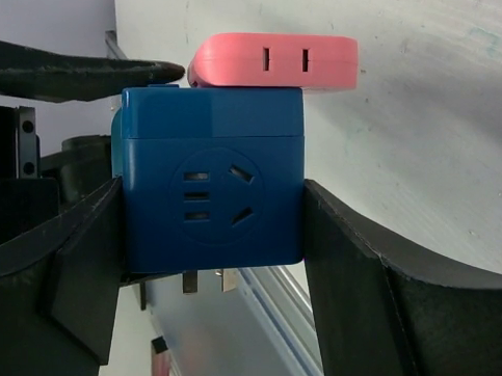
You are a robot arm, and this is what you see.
Operator: Where along the depth axis is the dark blue socket cube, counting from the camera? (in mm)
Robot: Roughly 127 millimeters
Operator: Would the dark blue socket cube make it through a 40 millimeters-wide passage?
Robot: No
